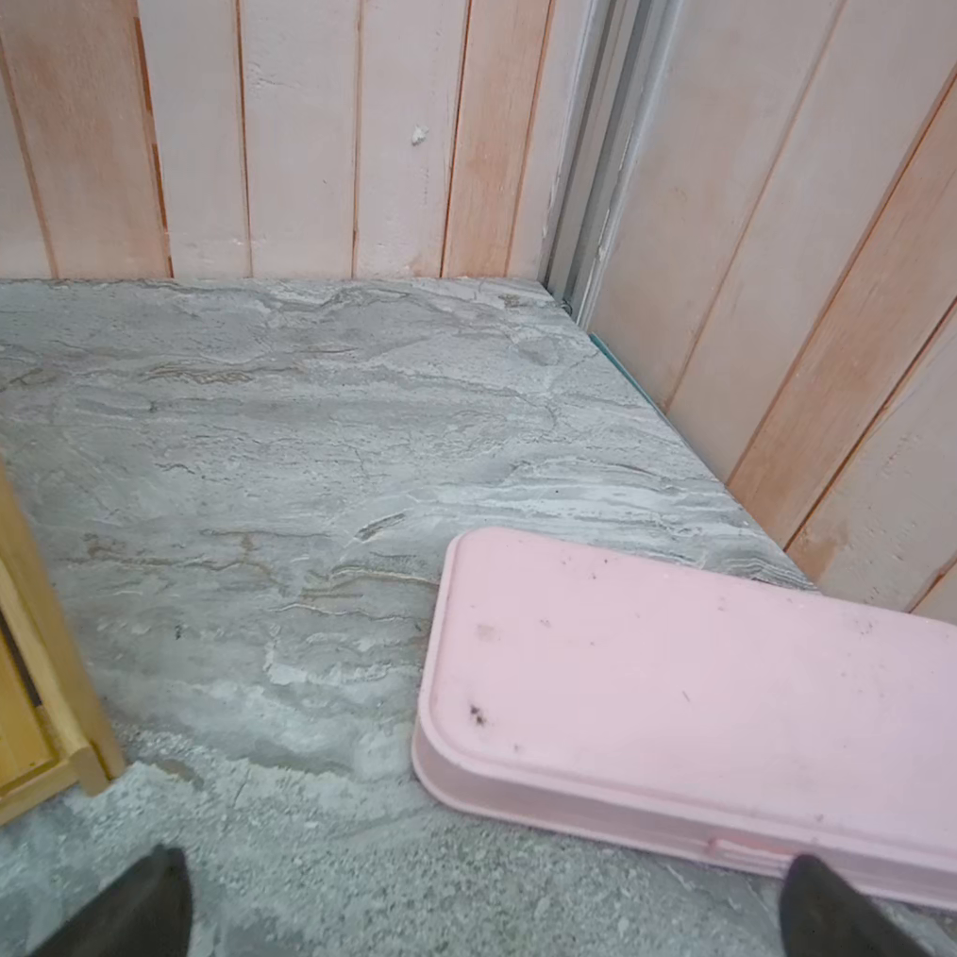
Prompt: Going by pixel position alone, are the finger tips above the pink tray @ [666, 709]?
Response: No.

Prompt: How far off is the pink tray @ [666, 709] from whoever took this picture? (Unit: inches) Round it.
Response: About 7 in.

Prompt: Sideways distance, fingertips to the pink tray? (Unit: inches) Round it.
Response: 2 in to the right.

